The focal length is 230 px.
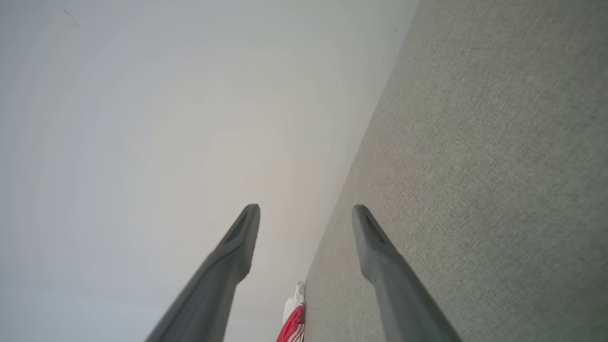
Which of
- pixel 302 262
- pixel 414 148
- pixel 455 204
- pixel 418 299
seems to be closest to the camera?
pixel 418 299

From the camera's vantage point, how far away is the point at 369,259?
84 mm

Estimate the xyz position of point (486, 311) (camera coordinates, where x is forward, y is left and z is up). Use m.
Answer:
(0.139, -0.111, -0.085)

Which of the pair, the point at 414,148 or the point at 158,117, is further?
the point at 158,117

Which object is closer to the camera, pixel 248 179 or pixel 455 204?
pixel 455 204

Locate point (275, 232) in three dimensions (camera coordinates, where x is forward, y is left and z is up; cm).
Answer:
(77.5, 9.2, -20.2)

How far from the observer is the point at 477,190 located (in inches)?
6.28

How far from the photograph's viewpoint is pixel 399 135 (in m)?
0.27

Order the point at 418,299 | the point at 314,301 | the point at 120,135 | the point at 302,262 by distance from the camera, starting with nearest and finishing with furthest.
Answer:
the point at 418,299
the point at 314,301
the point at 120,135
the point at 302,262

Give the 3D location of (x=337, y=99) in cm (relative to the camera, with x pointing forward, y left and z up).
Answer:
(57.9, -8.4, 17.7)

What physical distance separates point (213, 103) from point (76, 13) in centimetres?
32.6

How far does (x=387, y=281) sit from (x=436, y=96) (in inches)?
8.12

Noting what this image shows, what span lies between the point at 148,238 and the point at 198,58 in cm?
59.0

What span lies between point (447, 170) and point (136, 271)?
100.9cm

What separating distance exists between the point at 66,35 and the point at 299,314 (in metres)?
0.80

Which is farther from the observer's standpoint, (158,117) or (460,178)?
(158,117)

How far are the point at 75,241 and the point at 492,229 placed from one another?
3.479 feet

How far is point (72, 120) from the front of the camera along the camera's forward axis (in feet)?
1.88

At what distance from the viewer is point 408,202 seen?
0.23m

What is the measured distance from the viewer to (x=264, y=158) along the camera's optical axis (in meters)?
0.65

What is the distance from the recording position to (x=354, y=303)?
29.4 centimetres

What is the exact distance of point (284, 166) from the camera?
0.66 metres

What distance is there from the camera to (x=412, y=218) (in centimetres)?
21.6
